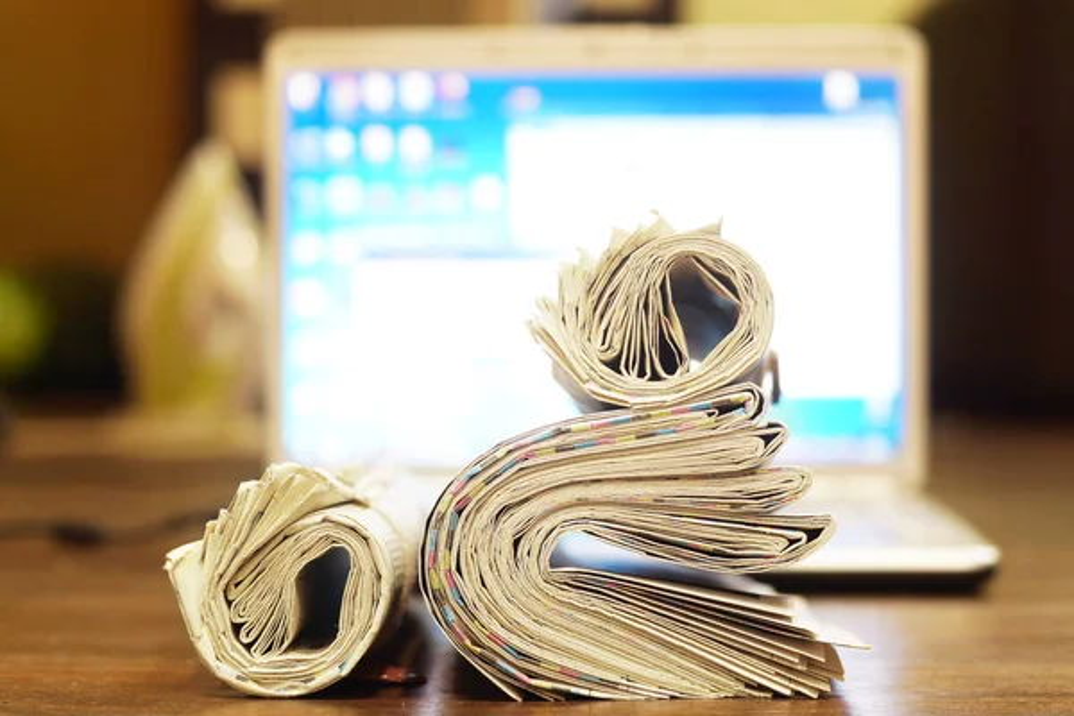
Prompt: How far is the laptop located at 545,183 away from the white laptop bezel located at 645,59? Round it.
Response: 9 cm.

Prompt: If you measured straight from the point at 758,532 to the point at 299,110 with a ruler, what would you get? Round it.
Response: 43 cm.

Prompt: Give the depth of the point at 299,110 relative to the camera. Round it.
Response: 99 cm.

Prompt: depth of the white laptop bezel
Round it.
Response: 98 cm.

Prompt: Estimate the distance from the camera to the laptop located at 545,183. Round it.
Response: 97 cm.

